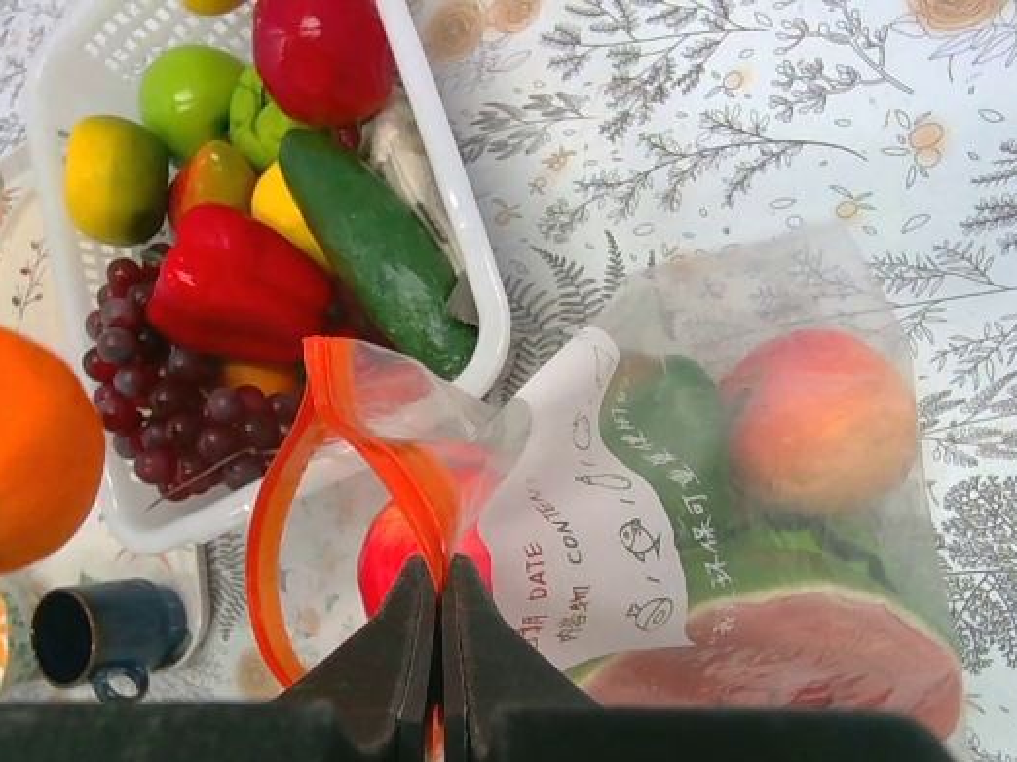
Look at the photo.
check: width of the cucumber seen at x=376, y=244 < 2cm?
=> Nope
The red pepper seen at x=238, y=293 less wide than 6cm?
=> Nope
